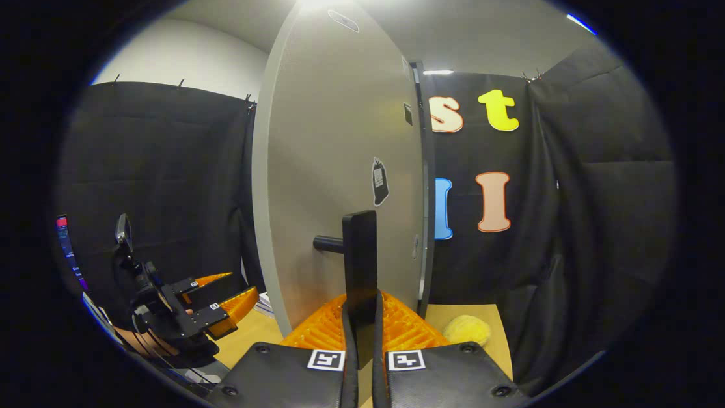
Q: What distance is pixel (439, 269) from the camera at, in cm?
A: 86.9cm
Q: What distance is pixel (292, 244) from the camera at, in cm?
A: 11.9cm
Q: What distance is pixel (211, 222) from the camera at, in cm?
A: 88.5cm
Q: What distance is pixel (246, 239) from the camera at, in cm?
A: 101.3cm
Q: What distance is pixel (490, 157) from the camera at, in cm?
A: 78.8cm
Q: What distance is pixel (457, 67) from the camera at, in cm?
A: 83.0cm
